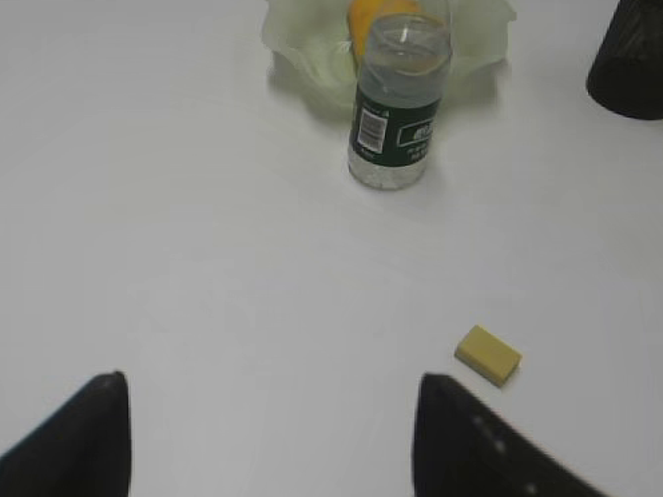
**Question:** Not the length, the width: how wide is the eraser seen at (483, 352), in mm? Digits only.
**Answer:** 22

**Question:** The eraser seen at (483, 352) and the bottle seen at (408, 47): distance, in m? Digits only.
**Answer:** 0.189

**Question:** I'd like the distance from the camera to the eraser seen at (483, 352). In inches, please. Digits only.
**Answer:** 15.0

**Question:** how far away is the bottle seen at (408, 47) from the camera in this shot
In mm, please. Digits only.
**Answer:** 407

